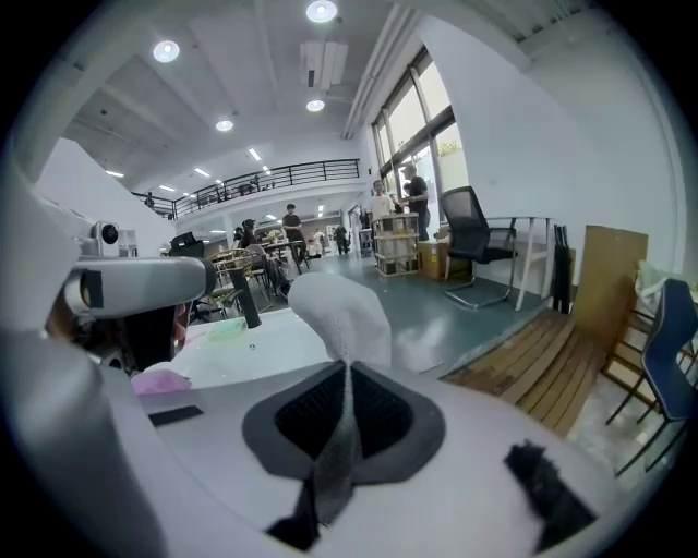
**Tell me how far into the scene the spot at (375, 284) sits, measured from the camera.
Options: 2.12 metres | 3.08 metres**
2.12 metres

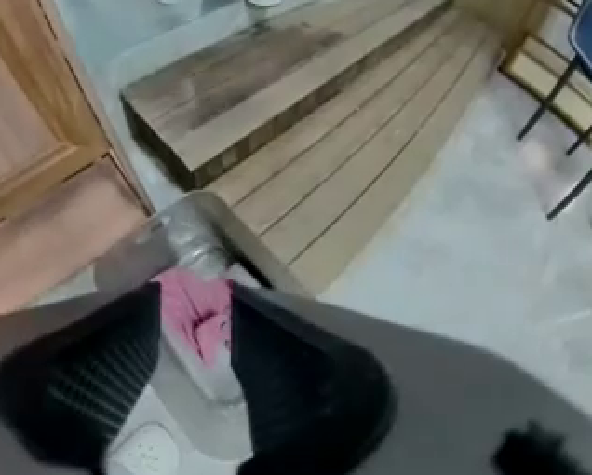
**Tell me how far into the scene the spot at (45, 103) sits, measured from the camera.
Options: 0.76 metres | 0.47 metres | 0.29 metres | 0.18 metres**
0.18 metres

